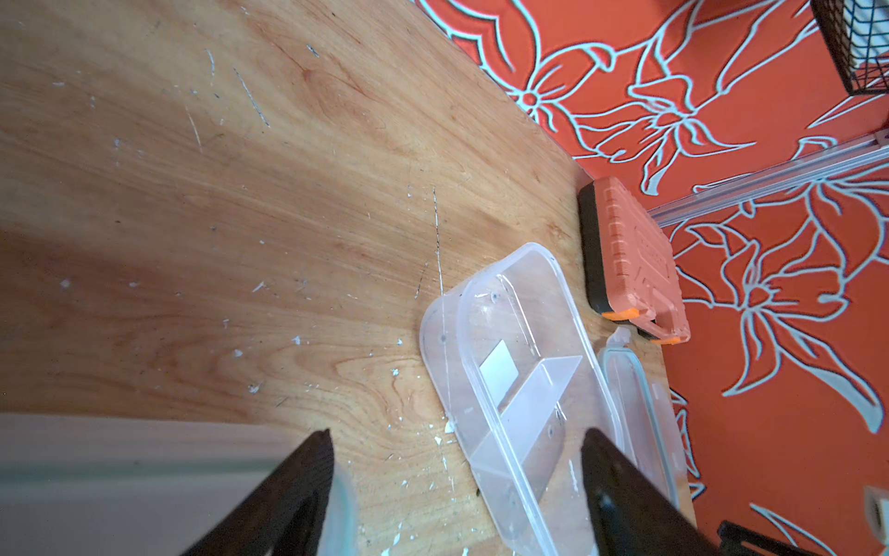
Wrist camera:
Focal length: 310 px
Prompt: The white label, left of the hand or right of it?
A) left
B) right
Response: B)

Prompt: What distance along the pointing axis separates the jaws from the white label?
A) 144 mm
B) 80 mm
C) 44 mm
Response: A)

